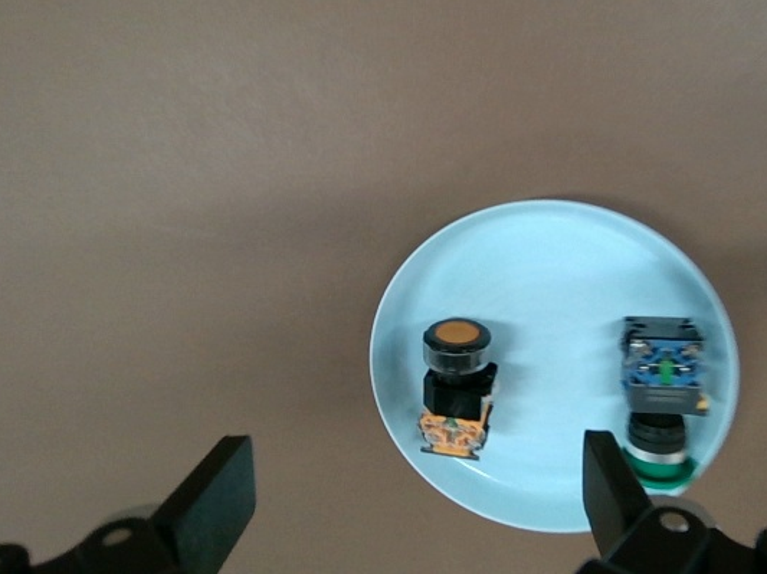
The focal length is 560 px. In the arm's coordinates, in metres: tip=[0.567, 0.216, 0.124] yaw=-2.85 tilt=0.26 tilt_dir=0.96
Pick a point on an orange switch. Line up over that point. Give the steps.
Orange switch: at (458, 386)
Going straight down, the gripper lands at: (490, 289)
Error right in the image ~ -0.013 m
Error up in the image ~ -0.043 m
Image right, in the arm's axes = (cos(yaw), sin(yaw)) = (cos(-2.85), sin(-2.85)) = (-0.958, -0.287)
Image up, in the arm's axes = (-sin(yaw), cos(yaw)) = (0.287, -0.958)
Move = error right * image right + error up * image up = -0.013 * (-0.958, -0.287) + (-0.043) * (0.287, -0.958) = (0.000, 0.045) m
Target = tip + move = (0.567, 0.216) + (0.000, 0.045) = (0.567, 0.261) m
Length of the move = sqrt(0.000**2 + 0.045**2) = 0.045 m
Lined up before the move (within 0.02 m)? 0.045 >= 0.02, so no
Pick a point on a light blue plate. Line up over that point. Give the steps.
Light blue plate: at (567, 274)
Going straight down, the gripper lands at: (490, 289)
Error right in the image ~ 0.040 m
Error up in the image ~ 0.010 m
Image right, in the arm's axes = (cos(yaw), sin(yaw)) = (cos(-2.85), sin(-2.85)) = (-0.958, -0.287)
Image up, in the arm's axes = (-sin(yaw), cos(yaw)) = (0.287, -0.958)
Move = error right * image right + error up * image up = 0.040 * (-0.958, -0.287) + 0.010 * (0.287, -0.958) = (-0.035, -0.021) m
Target = tip + move = (0.567, 0.216) + (-0.035, -0.021) = (0.532, 0.195) m
Length of the move = sqrt((-0.035)**2 + (-0.021)**2) = 0.041 m
Lined up before the move (within 0.02 m)? 0.041 >= 0.02, so no
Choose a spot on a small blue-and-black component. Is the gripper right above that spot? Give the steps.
Small blue-and-black component: at (662, 366)
Going straight down, the gripper lands at: (490, 289)
Error right in the image ~ 0.085 m
Error up in the image ~ -0.026 m
Image right, in the arm's axes = (cos(yaw), sin(yaw)) = (cos(-2.85), sin(-2.85)) = (-0.958, -0.287)
Image up, in the arm's axes = (-sin(yaw), cos(yaw)) = (0.287, -0.958)
Move = error right * image right + error up * image up = 0.085 * (-0.958, -0.287) + (-0.026) * (0.287, -0.958) = (-0.089, 0.001) m
Target = tip + move = (0.567, 0.216) + (-0.089, 0.001) = (0.478, 0.217) m
Length of the move = sqrt((-0.089)**2 + 0.001**2) = 0.089 m
Lined up (within 0.02 m)? 0.089 >= 0.02, so no
